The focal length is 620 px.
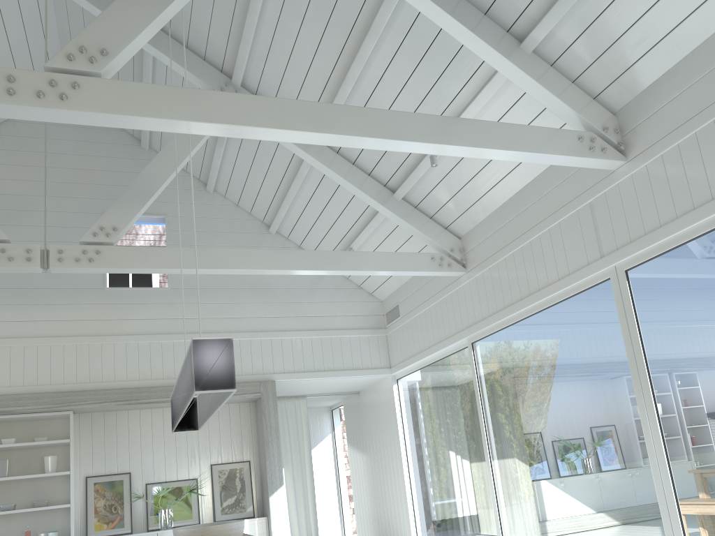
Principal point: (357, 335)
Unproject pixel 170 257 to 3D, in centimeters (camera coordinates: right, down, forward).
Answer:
(-167, -70, 548)

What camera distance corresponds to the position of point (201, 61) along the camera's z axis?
6078 millimetres

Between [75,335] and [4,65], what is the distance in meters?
3.06

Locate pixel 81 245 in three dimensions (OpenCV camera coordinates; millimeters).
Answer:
(-2355, -770, 5250)

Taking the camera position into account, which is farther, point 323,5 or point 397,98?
point 397,98

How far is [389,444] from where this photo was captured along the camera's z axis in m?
8.58

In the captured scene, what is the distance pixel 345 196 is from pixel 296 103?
3.38 metres

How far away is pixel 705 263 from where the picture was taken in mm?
3867

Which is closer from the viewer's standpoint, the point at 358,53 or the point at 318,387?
the point at 358,53

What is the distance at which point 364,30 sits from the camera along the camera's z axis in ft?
16.2

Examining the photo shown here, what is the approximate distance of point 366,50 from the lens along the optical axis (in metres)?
4.99

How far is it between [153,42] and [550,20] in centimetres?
383

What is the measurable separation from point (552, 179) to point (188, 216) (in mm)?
4810

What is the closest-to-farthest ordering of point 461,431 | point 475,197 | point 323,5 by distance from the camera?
1. point 323,5
2. point 475,197
3. point 461,431

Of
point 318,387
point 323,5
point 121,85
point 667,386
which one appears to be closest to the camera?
point 121,85

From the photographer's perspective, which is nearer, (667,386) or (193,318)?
(667,386)

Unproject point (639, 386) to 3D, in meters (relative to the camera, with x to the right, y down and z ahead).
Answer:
(2.01, 0.37, 4.37)

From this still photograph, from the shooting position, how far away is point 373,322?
28.1 feet

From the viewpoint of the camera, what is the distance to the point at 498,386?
6077 millimetres

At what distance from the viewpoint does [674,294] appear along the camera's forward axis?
4089 mm

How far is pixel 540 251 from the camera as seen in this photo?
5359mm

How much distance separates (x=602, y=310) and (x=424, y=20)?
256 centimetres

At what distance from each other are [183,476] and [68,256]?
3.38m
